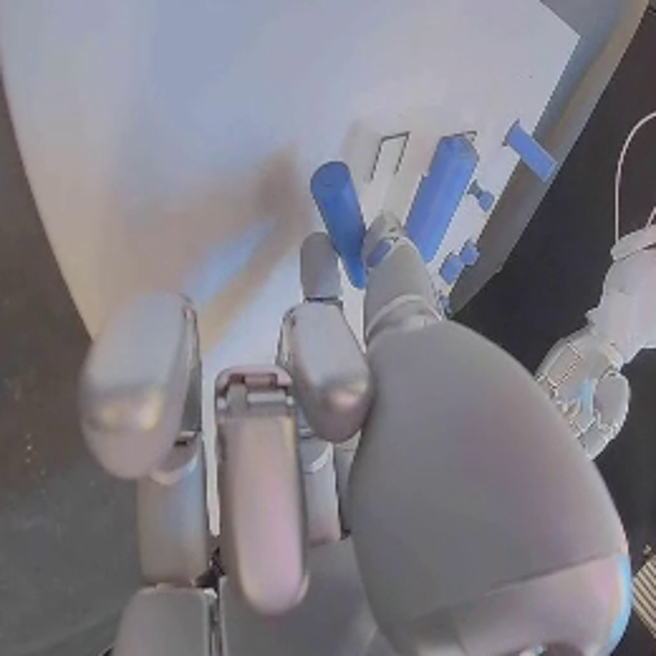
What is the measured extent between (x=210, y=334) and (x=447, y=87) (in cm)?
14.9

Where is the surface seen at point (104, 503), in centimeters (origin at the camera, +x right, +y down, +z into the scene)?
(-12.1, 7.2, 15.4)

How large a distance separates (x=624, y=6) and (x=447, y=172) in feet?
1.463

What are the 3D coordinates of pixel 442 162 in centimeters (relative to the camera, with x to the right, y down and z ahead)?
(5.3, -6.4, 14.9)

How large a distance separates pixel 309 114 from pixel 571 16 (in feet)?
0.856

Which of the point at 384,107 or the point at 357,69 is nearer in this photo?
the point at 357,69

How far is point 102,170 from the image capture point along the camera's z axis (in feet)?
0.244

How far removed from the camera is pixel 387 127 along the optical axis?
0.140 m

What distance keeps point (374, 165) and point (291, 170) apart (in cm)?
3.6

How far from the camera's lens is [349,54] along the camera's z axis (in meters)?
0.103

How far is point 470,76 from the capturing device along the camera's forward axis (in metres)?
0.155

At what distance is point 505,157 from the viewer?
27.3cm

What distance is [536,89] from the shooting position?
0.741ft

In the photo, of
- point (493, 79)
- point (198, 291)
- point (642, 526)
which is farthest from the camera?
point (642, 526)

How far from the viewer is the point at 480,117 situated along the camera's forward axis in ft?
0.626

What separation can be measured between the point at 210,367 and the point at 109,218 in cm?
8.6

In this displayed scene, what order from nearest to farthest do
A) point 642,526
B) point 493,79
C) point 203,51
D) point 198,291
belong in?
1. point 203,51
2. point 198,291
3. point 493,79
4. point 642,526

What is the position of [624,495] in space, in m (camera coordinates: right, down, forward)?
(0.929, 0.444, 0.760)

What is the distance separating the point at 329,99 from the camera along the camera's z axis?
4.38 inches

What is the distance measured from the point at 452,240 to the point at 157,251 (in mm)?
261

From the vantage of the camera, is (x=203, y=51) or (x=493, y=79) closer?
(x=203, y=51)

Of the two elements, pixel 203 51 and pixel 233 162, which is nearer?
pixel 203 51

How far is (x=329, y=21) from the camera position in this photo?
0.090m
